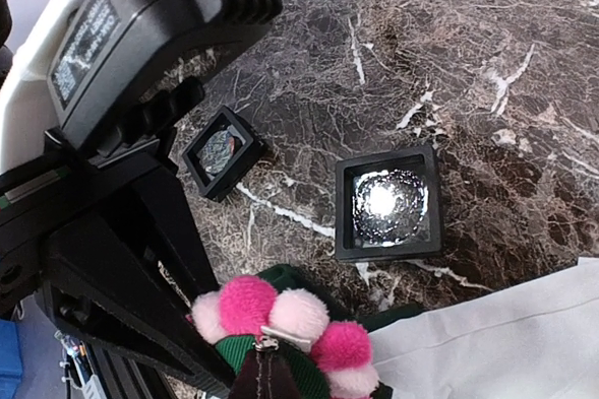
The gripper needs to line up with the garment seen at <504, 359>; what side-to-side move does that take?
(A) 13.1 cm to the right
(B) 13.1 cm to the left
(A)
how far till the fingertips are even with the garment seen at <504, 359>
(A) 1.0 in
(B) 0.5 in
(A)
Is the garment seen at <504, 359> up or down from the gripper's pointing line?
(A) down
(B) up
(A)
